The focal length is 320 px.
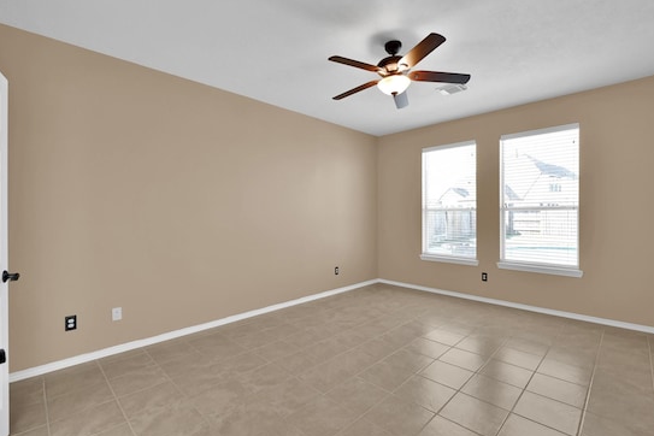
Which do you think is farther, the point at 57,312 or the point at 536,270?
the point at 536,270

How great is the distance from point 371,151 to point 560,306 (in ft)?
12.1

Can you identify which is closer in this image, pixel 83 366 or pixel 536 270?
pixel 83 366

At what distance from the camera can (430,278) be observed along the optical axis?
17.0 ft

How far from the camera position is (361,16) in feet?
7.73

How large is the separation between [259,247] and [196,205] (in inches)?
37.7

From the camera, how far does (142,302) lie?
328 cm

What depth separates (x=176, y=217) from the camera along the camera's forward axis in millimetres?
3488

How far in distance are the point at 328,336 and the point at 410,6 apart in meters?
3.00

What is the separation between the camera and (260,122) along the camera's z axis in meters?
4.21

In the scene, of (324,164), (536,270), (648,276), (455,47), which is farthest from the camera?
(324,164)

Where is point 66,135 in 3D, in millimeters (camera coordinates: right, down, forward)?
(-2185, -698, 2866)

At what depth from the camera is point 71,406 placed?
2.28m

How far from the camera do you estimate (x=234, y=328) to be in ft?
12.2

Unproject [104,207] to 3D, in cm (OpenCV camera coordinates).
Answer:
(-200, -9, 305)

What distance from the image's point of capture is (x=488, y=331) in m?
3.40

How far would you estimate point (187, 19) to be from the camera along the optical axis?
8.19 ft

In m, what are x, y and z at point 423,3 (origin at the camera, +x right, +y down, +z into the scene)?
(0.67, -1.48, 2.19)

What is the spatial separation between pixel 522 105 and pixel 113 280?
5080mm

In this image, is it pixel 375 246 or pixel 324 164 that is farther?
pixel 375 246

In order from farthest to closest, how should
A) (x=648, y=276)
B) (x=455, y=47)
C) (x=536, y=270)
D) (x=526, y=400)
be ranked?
(x=536, y=270), (x=648, y=276), (x=455, y=47), (x=526, y=400)

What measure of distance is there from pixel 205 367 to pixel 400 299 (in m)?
2.88

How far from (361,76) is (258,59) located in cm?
105
